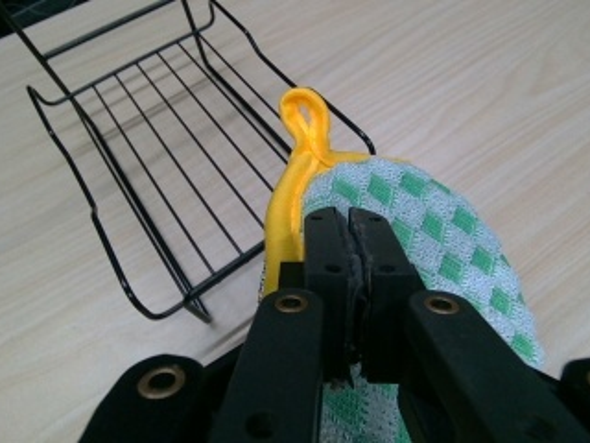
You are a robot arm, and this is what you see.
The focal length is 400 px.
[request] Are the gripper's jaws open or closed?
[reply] The gripper's jaws are closed or very nearly closed.
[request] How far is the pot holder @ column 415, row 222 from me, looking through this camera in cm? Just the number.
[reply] 14.3
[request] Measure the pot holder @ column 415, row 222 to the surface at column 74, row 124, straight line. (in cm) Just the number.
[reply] 29.4
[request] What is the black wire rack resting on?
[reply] a light wood-grain surface
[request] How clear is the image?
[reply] The image is a little soft and grainy, but the main objects are easy to make out.
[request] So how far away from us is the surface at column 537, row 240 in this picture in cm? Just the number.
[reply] 23.3
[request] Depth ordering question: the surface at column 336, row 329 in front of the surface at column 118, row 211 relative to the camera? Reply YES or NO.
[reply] YES
